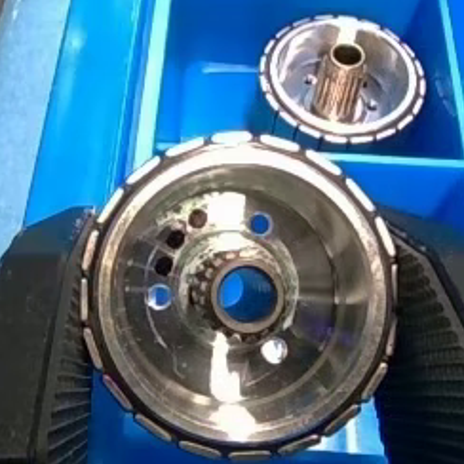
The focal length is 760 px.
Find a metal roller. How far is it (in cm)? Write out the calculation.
Location: (238, 269)
Opposite edges: (238, 134), (238, 459)
Size in the image = 459 - 134 = 325 px
Physical size ≈ 3.6 cm
Distance from the camera = focal length × physical size / size in the image = 760 × 3.6 / 325 = 8.4 cm
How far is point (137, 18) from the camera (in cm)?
14.6
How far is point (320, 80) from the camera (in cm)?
16.5
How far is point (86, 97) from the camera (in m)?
0.135
